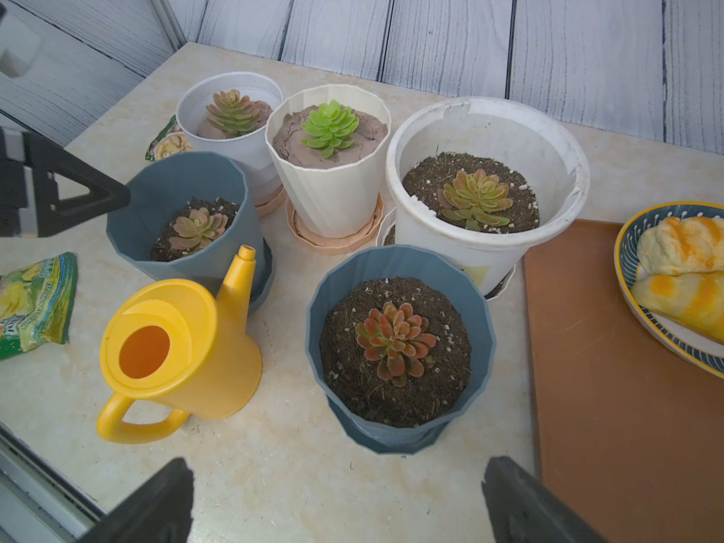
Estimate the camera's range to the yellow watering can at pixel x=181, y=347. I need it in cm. Approx. 23.3 cm.
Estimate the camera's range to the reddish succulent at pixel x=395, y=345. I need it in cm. Approx. 24.3 cm.
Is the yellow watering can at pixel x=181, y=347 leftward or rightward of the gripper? Left.
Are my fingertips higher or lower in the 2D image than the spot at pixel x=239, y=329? Lower.
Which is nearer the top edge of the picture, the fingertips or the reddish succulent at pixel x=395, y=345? The reddish succulent at pixel x=395, y=345.
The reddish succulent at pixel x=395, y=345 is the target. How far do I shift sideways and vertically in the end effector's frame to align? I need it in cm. Right 4.1 cm and down 5.7 cm.
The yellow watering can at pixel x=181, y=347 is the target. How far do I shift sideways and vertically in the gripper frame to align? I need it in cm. Left 12.4 cm and down 5.3 cm.
